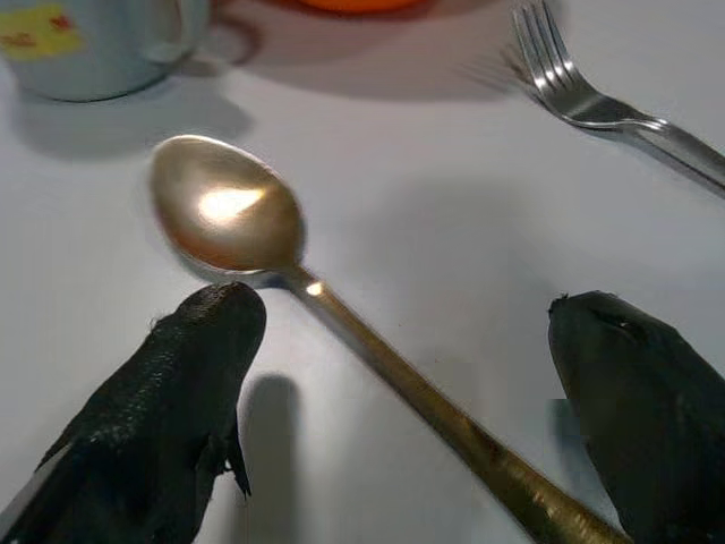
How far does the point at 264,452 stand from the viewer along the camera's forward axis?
0.371 feet

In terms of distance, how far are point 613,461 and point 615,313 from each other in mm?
25

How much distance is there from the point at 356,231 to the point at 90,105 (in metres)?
0.125

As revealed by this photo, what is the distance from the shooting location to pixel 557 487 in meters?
0.106

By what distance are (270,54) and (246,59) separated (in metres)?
0.011

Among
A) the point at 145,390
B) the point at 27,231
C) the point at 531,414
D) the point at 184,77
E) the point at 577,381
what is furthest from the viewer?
the point at 184,77

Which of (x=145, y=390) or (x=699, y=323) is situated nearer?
(x=145, y=390)

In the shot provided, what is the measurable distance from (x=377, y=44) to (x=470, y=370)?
0.158 metres

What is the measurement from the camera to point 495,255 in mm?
146

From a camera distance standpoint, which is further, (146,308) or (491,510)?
(146,308)

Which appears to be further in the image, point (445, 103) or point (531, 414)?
point (445, 103)

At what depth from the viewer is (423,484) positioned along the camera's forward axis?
10.9 centimetres

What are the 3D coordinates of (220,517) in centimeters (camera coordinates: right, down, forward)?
(-3.3, 5.6, 10.5)

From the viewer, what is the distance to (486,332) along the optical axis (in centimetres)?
13.1

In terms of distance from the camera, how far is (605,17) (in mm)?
220

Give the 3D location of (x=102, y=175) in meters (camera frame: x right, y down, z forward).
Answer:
(-0.095, -0.034, 0.166)

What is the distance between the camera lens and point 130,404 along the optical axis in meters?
0.061

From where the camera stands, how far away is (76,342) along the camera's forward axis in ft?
0.425

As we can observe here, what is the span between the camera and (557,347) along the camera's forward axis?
9.6cm

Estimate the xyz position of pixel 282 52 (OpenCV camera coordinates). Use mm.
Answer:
(-38, -98, 208)

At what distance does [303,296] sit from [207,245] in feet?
0.106

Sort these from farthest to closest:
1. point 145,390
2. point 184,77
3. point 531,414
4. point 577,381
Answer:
point 184,77
point 531,414
point 577,381
point 145,390
